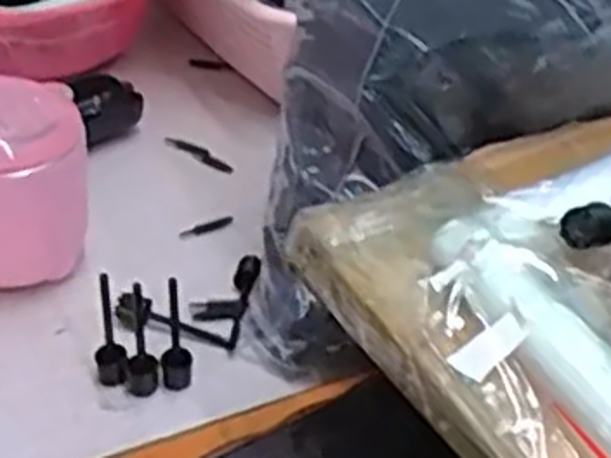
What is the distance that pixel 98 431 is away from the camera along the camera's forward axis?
481 millimetres

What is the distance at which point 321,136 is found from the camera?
47.6 centimetres

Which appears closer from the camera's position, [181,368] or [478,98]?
[478,98]

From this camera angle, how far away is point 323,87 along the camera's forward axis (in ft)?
1.555

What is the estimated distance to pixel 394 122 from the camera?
0.442 metres

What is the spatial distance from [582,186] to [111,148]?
0.370 m

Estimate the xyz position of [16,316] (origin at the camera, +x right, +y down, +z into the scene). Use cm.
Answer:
(-14.8, 4.4, 53.8)

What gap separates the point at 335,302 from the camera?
1.196ft

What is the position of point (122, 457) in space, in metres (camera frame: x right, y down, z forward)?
(-0.081, 0.100, 0.466)

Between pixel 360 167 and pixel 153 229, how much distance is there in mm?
182

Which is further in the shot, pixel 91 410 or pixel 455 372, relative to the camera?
pixel 91 410

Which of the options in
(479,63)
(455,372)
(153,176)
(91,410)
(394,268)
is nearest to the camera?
(455,372)

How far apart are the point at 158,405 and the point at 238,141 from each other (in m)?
0.227

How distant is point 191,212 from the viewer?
0.606 metres

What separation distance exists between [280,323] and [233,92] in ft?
0.877

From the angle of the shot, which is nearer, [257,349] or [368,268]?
[368,268]

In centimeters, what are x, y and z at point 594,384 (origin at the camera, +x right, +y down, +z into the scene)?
(8.4, 4.5, 29.8)

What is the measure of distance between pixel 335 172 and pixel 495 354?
17.3 centimetres

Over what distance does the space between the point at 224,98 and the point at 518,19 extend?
0.336 meters

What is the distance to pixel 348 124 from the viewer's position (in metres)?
0.466

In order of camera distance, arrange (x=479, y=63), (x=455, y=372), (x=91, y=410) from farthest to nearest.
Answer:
(x=91, y=410) → (x=479, y=63) → (x=455, y=372)

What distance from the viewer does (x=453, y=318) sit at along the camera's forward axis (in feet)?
1.084

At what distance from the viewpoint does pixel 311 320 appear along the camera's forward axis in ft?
1.618
